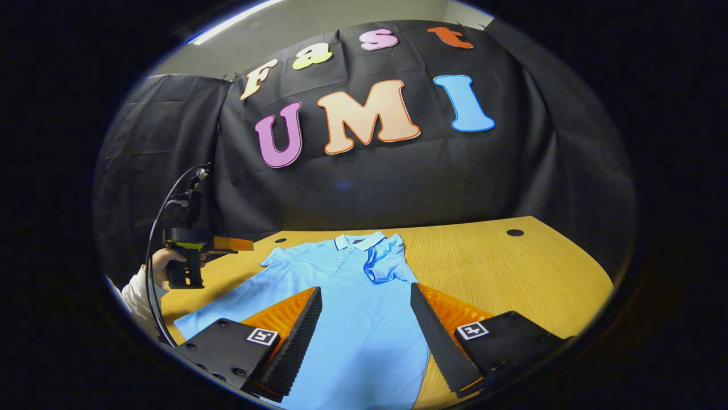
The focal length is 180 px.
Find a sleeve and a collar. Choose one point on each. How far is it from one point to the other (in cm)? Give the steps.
Sleeve: pixel (385, 266), depth ≈ 37.3 cm
Collar: pixel (370, 240), depth ≈ 56.1 cm
Offset in the image plane ≈ 4.1 cm
Depth offset = 56.1 - 37.3 = 18.8 cm
Total distance = sqrt(offset in the image plane^2 + depth offset^2) = sqrt(4.1^2 + 18.8^2) = 19.2 cm
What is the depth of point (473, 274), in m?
0.29
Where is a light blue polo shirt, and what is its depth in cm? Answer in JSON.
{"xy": [365, 331], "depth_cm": 21.5}
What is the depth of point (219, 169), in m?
0.82
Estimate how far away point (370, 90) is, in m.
0.56
